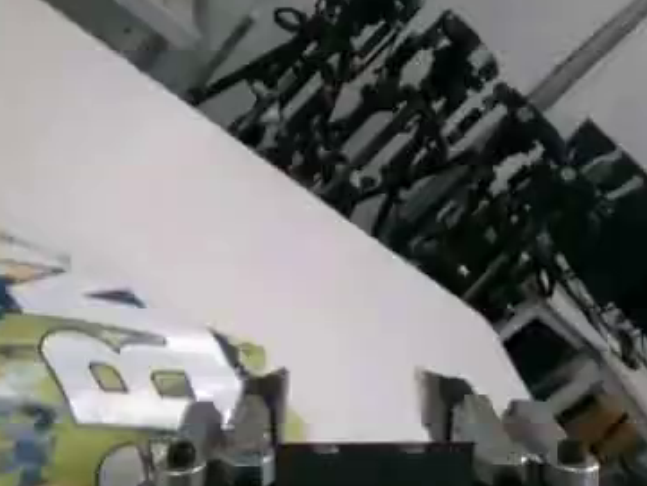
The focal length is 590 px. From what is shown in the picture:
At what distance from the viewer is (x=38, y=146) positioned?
0.369m

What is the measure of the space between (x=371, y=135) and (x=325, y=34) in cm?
28.9

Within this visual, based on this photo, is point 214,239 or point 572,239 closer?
point 214,239

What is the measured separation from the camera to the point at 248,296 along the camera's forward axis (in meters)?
0.431

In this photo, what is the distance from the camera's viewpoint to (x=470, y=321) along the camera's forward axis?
2.696ft

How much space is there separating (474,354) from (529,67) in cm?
140.0

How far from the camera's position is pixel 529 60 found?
6.060ft

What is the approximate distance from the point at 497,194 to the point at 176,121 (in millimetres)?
1209

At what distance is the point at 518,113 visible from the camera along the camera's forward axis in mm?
1464

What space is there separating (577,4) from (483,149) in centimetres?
63.9

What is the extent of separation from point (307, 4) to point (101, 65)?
1.050m

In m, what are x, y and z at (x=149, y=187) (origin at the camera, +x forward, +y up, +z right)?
(0.434, 0.041, -0.127)

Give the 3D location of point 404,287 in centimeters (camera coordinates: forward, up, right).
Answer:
(71.1, -5.4, 9.7)

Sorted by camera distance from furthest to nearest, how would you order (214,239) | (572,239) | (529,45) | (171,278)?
(529,45)
(572,239)
(214,239)
(171,278)

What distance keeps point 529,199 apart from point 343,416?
1.370 metres

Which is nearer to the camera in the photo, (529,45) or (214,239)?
(214,239)

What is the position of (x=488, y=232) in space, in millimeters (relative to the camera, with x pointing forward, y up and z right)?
(1613, 29, 449)

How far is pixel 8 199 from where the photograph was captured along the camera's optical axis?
31.7 centimetres

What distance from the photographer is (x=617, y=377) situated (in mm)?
1637

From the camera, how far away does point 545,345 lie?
1952 mm

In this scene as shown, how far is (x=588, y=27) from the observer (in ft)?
5.964

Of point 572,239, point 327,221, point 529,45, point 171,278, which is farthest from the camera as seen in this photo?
point 529,45
